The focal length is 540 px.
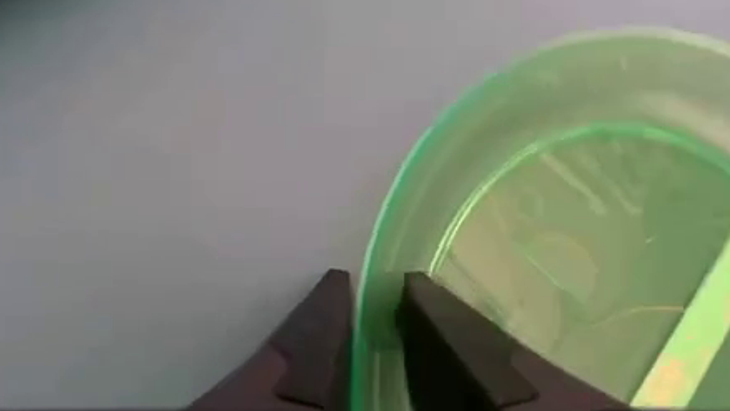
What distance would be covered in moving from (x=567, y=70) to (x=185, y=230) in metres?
0.094

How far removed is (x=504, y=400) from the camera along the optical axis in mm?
61

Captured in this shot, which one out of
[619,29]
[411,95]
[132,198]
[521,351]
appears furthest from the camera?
[619,29]

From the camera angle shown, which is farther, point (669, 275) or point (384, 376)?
point (669, 275)

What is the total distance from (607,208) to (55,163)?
117mm

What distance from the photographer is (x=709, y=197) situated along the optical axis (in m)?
0.139

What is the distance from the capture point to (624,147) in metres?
0.133

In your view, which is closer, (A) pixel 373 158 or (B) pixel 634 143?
(A) pixel 373 158

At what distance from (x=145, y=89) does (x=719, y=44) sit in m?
0.150

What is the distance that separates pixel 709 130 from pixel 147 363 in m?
0.140

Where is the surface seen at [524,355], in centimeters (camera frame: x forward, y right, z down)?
(7.2, 2.1, 2.0)

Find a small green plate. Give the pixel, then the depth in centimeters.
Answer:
(607, 265), 12.6 centimeters

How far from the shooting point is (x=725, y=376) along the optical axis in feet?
0.434

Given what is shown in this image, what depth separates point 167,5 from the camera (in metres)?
0.101

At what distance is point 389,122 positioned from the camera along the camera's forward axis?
11.5 centimetres

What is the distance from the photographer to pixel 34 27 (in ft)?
0.302

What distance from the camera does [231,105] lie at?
103mm

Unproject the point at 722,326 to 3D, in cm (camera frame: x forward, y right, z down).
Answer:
(13.4, 8.5, 2.9)
